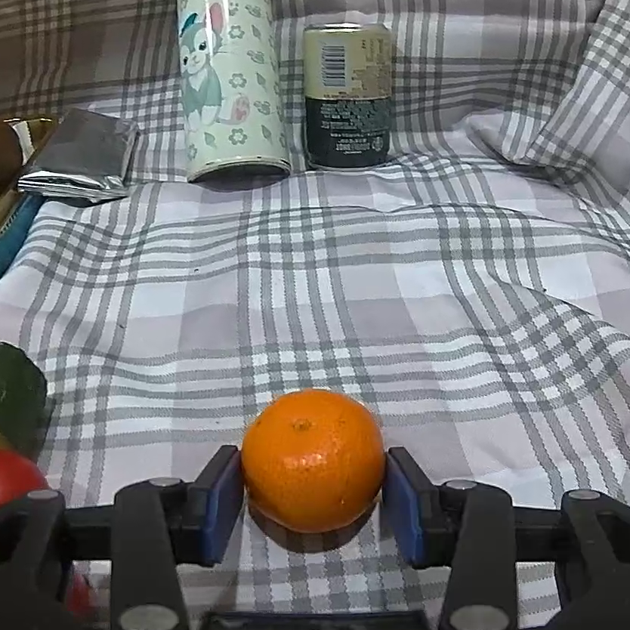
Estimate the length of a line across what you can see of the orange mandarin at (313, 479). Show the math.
Real span ≈ 3.8 cm
Edges: (313, 388), (313, 534)
Span in the image = 534 − 388 = 146 px
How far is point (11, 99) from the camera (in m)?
0.390
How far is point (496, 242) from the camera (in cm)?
27.4
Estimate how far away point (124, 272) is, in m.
0.268
